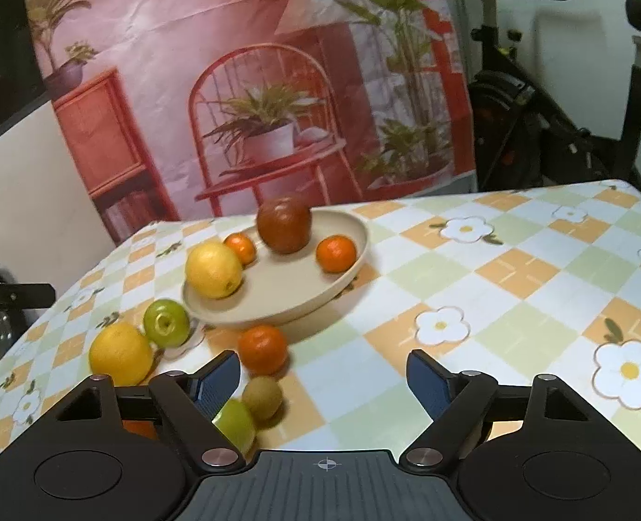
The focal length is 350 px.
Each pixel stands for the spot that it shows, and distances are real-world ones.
Question: Let me check the distance from the point at (188, 271) to the point at (482, 171). Tell me briefly.
Answer: Straight line: 1.253 metres.

Question: Estimate how far from the lens the point at (188, 271) is. Answer in a sentence.
Answer: I'd say 0.324 metres.

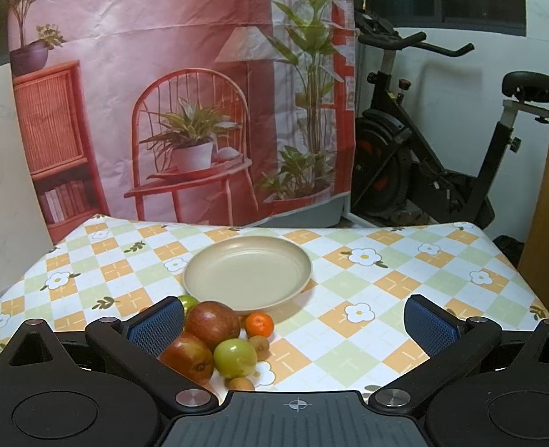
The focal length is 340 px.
Question: Let me check the distance from the point at (278, 365) to the point at (134, 30). Tell me briefly.
Answer: Straight line: 0.936 metres.

Question: Estimate how far from the lens the point at (278, 365) is. Answer in a sentence.
Answer: I'd say 0.371 metres.

